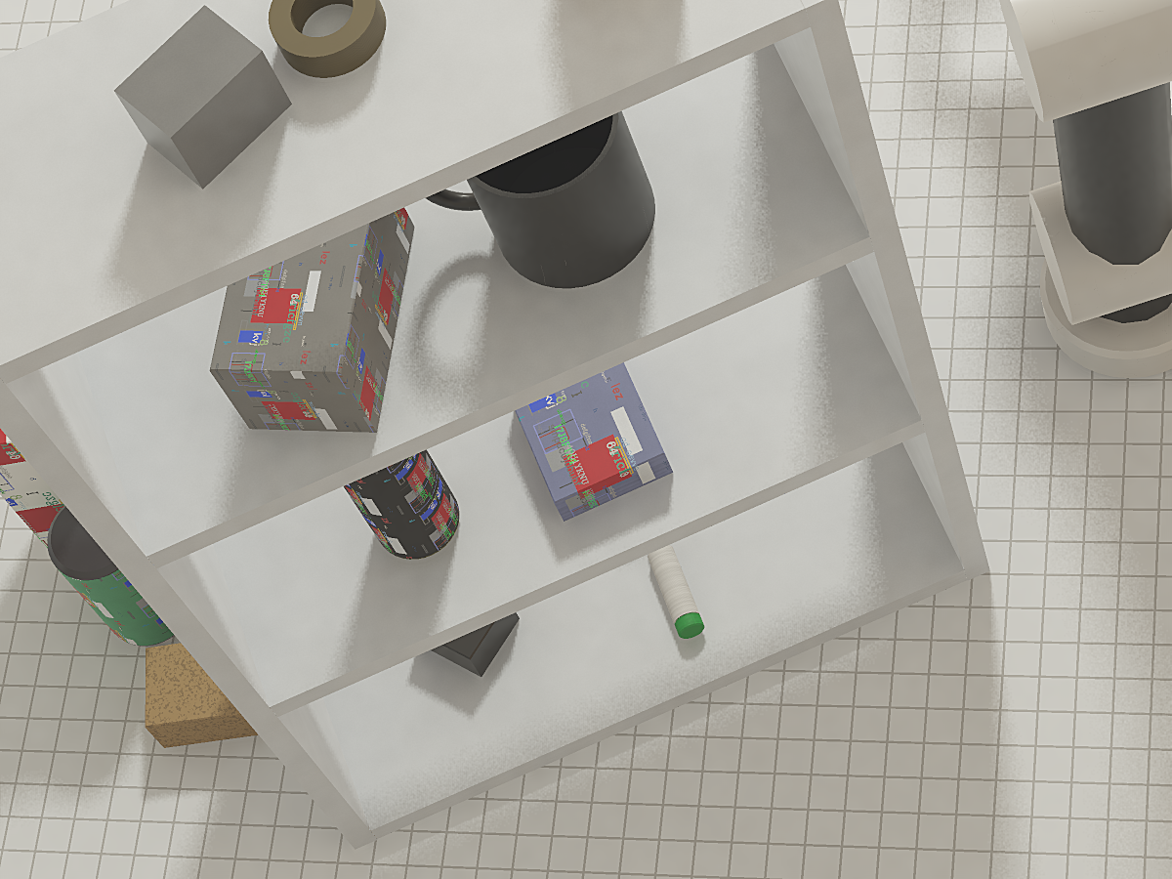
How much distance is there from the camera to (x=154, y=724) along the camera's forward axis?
7.152 ft

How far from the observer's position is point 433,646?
1.954 meters

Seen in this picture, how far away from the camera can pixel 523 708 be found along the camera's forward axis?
2153 mm

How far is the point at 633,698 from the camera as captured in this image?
2138 millimetres

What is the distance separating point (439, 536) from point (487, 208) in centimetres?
29.7

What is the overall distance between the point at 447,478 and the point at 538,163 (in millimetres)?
261

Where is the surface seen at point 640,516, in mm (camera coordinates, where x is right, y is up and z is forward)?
(33, -46, 1948)

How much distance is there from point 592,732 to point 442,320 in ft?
1.467

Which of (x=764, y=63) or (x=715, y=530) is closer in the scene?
(x=764, y=63)

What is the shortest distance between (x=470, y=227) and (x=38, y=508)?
1.763ft

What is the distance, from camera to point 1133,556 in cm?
212.4

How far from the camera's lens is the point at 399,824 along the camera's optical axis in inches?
84.48

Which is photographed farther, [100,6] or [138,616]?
[100,6]

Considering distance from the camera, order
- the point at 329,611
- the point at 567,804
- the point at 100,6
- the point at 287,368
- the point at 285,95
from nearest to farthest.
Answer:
the point at 285,95
the point at 287,368
the point at 329,611
the point at 567,804
the point at 100,6

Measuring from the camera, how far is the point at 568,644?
2.166m

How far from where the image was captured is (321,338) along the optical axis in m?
1.706

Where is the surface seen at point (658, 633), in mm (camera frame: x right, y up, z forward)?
(48, -129, 2155)
